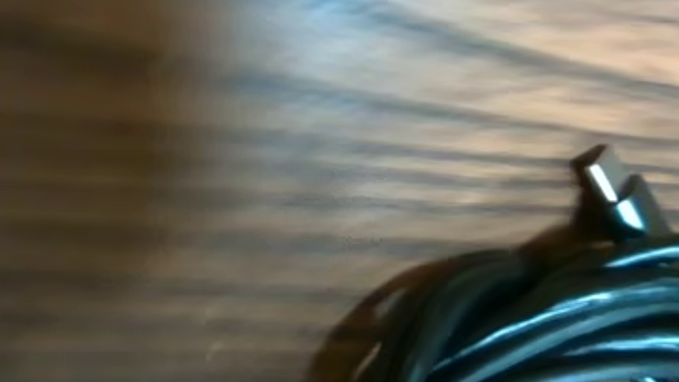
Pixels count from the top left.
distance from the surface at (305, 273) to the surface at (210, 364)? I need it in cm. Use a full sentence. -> The segment joining the surface at (305, 273) and the surface at (210, 364) has a length of 1.9 cm.
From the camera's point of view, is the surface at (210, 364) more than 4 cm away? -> Yes
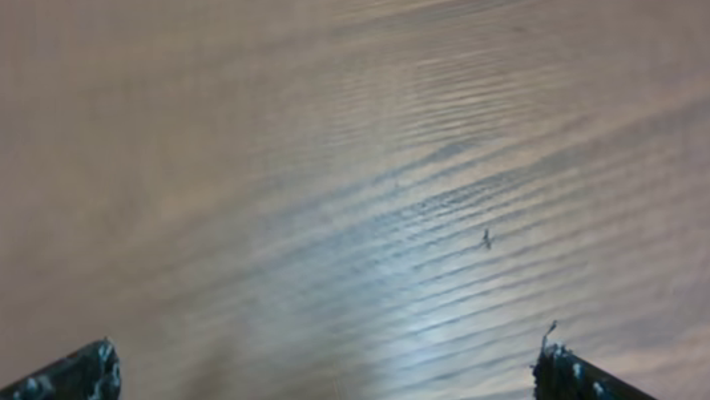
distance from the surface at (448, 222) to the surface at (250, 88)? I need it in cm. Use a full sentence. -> The segment joining the surface at (448, 222) and the surface at (250, 88) has a length of 13.6 cm.
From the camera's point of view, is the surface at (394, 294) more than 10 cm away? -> Yes
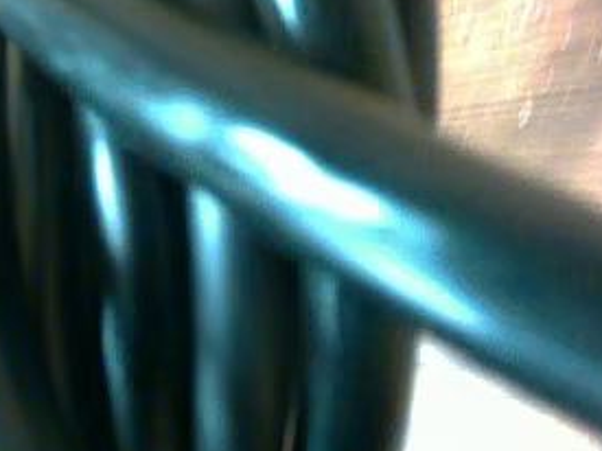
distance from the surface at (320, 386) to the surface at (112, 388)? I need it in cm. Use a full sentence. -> The segment joining the surface at (320, 386) and the surface at (112, 388) has a length of 2.1 cm.
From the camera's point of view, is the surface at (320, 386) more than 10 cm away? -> No
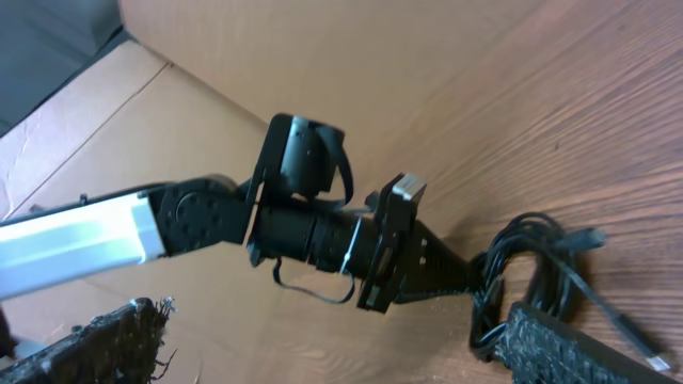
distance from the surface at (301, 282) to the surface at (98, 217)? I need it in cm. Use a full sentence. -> The segment joining the surface at (301, 282) and the surface at (98, 217) has a length of 64.0 cm.
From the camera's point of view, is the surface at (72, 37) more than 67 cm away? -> Yes
